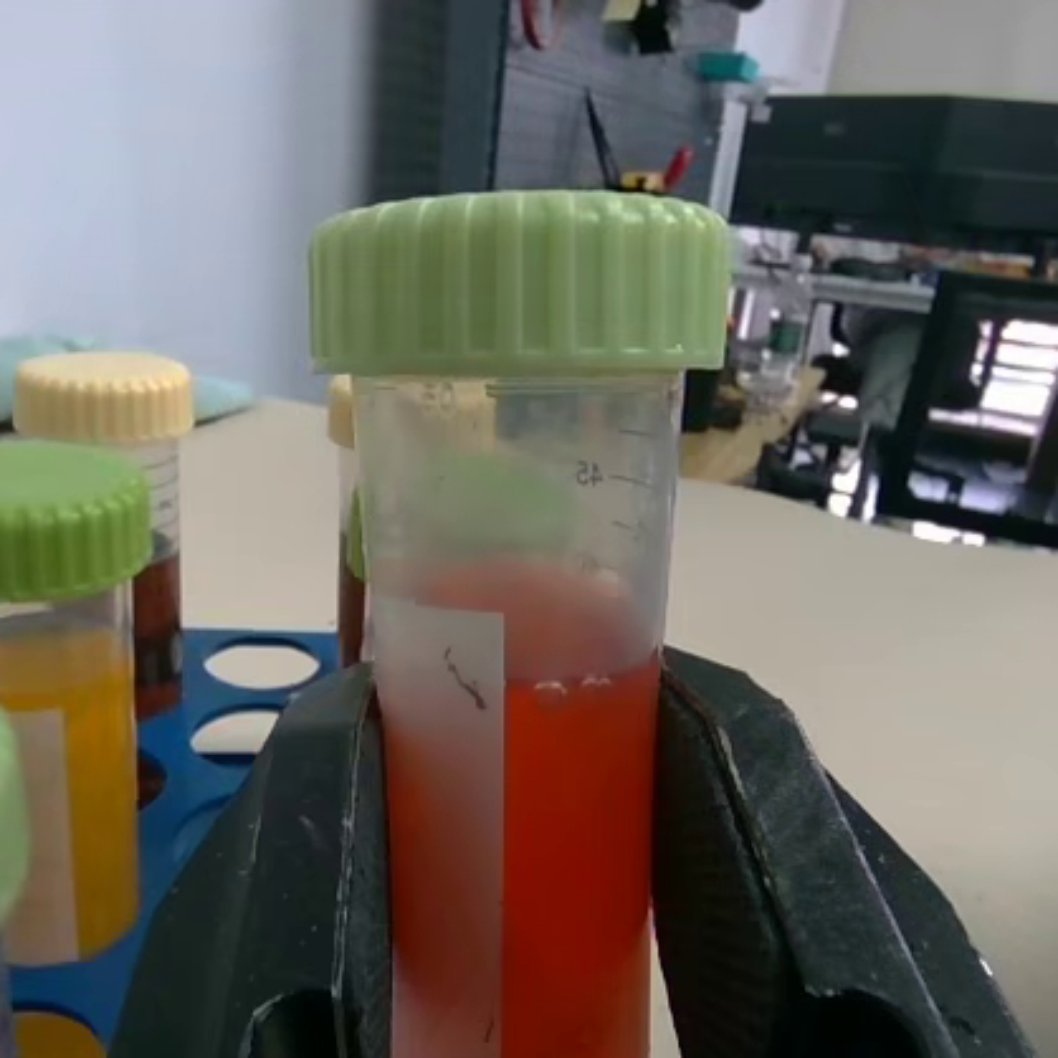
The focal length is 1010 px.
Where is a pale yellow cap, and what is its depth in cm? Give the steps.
Pixel: (74, 396)
Edge pixels: (16, 398), (191, 398)
Size in pixels = 191 − 16 = 175 px
Actual size ≈ 3.3 cm
Distance from the camera = focal length × actual size ÷ size in pixels = 1010 × 3.3 ÷ 175 = 19.0 cm
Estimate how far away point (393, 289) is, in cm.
7.0
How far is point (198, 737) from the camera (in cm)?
22.7
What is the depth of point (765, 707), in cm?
7.8
